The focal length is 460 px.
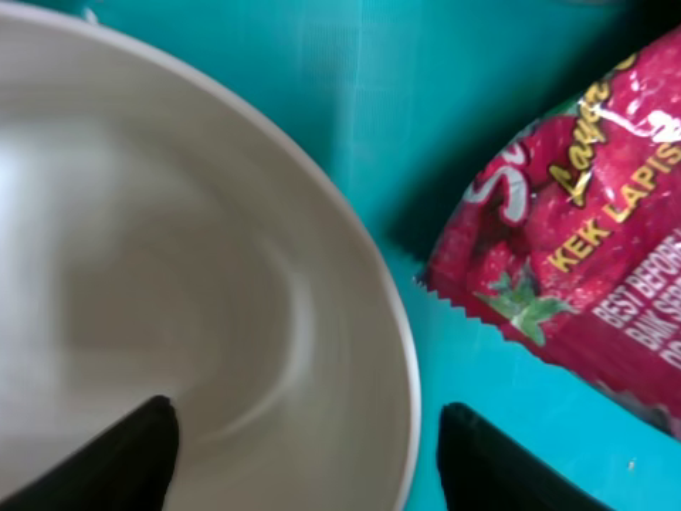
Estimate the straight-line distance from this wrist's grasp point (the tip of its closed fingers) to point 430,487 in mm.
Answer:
67

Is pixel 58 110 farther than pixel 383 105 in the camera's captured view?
No

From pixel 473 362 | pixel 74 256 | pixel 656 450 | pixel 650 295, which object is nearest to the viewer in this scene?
pixel 650 295

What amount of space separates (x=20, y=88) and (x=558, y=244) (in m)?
0.098

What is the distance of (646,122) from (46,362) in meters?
0.121

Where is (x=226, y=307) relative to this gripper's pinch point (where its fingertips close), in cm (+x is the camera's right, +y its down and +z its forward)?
(-1.9, -2.2, 0.9)

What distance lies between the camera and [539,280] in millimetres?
72

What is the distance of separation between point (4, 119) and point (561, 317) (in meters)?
0.103

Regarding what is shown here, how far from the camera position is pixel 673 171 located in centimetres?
7.2

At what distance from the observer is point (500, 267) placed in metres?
0.076

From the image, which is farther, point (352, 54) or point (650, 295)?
point (352, 54)

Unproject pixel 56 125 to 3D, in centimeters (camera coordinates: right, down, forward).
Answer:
(-5.6, -2.5, 8.6)

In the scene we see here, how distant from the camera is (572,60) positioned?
0.108m

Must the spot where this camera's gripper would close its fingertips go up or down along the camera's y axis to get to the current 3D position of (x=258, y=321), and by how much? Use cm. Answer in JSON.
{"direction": "up", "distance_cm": 1.9}

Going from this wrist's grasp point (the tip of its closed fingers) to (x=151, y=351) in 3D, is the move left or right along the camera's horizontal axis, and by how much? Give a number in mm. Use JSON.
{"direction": "left", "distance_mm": 36}

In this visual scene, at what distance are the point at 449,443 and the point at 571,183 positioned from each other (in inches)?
2.06

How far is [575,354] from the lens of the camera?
0.219ft

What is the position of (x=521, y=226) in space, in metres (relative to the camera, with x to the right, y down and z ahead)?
(0.029, -0.005, 0.077)

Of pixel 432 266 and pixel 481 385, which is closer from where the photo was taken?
pixel 432 266

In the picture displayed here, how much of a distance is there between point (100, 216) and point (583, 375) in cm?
9.5

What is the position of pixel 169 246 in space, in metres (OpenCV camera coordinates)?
(-0.039, -0.002, 0.101)

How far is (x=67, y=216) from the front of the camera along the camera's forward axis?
0.094m

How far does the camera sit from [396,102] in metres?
0.106

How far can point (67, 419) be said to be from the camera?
0.096m

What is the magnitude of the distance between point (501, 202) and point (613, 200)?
1.6 cm

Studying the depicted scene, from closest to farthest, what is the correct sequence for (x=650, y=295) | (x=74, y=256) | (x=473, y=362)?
(x=650, y=295) < (x=74, y=256) < (x=473, y=362)

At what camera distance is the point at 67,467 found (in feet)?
0.200
